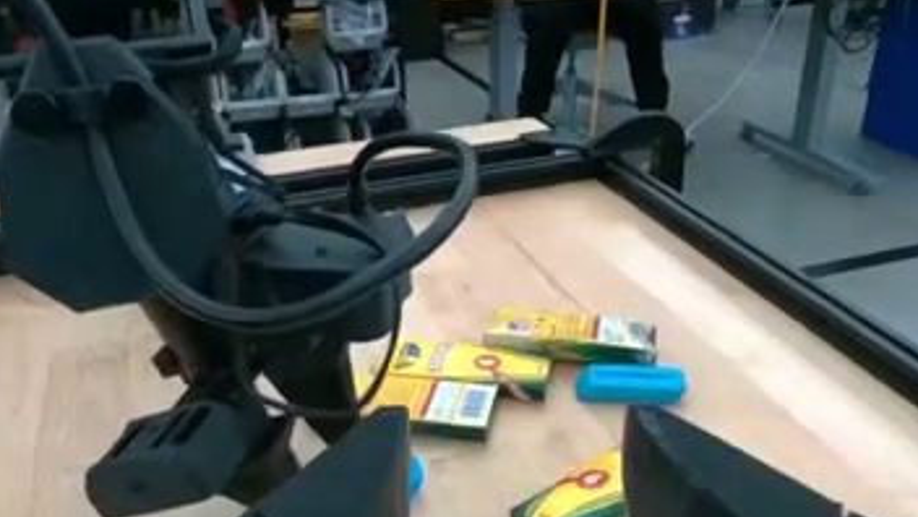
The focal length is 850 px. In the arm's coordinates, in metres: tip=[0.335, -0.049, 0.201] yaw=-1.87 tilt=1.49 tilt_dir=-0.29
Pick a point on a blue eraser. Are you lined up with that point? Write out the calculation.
Blue eraser: at (614, 382)
Where the gripper would land if lowered vertically: below the picture
Error right in the picture ≈ 0.074 m
Error up in the picture ≈ 0.299 m
Picture right, in the arm's axes = (cos(yaw), sin(yaw)) = (cos(-1.87), sin(-1.87)) = (-0.295, -0.956)
Picture up, in the arm's axes = (-sin(yaw), cos(yaw)) = (0.956, -0.295)
Move = error right · picture right + error up · picture up = 0.074 · (-0.295, -0.956) + 0.299 · (0.956, -0.295) = (0.264, -0.159) m
Target = tip + move = (0.335, -0.049) + (0.264, -0.159) = (0.599, -0.208) m
Distance to move = √(0.264² + (-0.159)²) = 0.308 m
Lined up (within 0.02 m)? 0.308 ≥ 0.02, so no
